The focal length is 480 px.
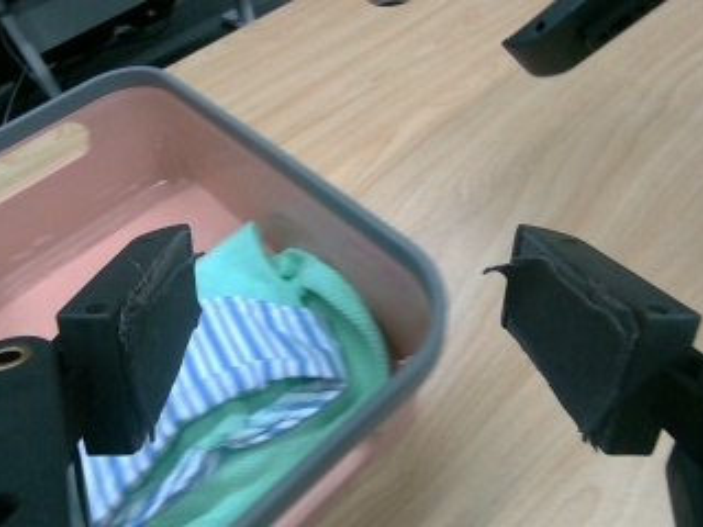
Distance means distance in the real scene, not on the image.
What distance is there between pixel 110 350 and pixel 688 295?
0.284 meters

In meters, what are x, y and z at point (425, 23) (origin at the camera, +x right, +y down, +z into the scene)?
(0.069, -0.228, 0.456)

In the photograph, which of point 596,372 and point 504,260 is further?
point 504,260

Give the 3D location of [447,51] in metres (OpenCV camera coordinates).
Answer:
(0.083, -0.186, 0.423)

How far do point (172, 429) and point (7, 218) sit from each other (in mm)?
194

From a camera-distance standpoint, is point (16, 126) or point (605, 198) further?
point (605, 198)

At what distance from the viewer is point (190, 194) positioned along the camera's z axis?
1.101 ft

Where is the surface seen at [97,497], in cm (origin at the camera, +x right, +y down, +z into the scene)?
(-10.0, 9.2, 18.0)

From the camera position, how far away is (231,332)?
236 millimetres

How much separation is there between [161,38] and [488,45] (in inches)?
72.11

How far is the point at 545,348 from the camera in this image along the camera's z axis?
0.309 feet

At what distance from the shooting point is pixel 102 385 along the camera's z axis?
7.1 cm

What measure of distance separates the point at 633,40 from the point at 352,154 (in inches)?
10.05

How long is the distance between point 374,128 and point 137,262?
309mm

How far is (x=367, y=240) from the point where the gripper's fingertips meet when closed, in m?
0.088

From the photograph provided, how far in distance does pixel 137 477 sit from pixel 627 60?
1.445 ft

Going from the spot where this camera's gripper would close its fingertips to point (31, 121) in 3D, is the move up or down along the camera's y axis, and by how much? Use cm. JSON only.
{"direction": "up", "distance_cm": 8.6}

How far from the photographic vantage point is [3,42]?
1.463m

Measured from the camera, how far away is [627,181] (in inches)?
12.27

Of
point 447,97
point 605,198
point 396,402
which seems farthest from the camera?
point 447,97

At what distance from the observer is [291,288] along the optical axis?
259 millimetres

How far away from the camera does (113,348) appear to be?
69 millimetres

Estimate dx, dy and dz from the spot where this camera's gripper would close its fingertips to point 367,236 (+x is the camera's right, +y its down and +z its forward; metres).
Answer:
(0.005, -0.013, 0.086)

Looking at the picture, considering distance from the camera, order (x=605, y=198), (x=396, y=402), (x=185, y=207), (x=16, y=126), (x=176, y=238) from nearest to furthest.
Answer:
(x=176, y=238) → (x=396, y=402) → (x=16, y=126) → (x=605, y=198) → (x=185, y=207)

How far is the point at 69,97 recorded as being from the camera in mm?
275

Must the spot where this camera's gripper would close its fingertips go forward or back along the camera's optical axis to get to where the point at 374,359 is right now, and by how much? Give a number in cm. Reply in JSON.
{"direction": "forward", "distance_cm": 10.6}
